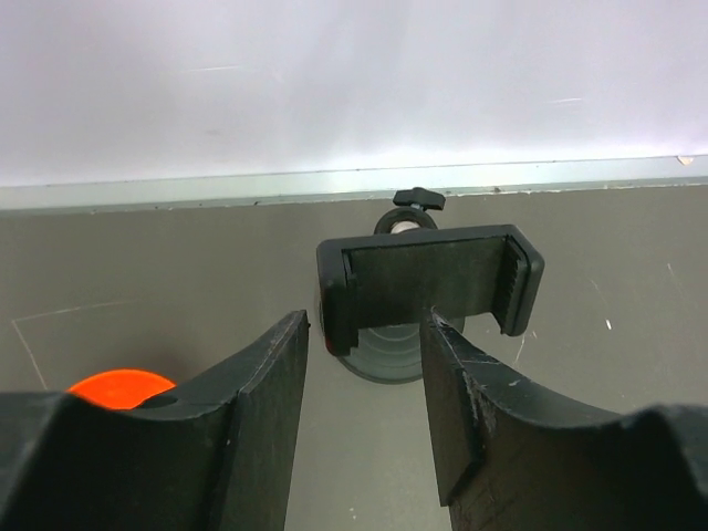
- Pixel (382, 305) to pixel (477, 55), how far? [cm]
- about 19.8 centimetres
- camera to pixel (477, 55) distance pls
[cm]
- about 26.8 centimetres
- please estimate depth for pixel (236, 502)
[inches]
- about 2.8 inches
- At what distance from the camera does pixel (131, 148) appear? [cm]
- about 33.8 centimetres
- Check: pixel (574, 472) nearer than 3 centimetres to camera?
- no
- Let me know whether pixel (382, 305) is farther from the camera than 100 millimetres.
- yes
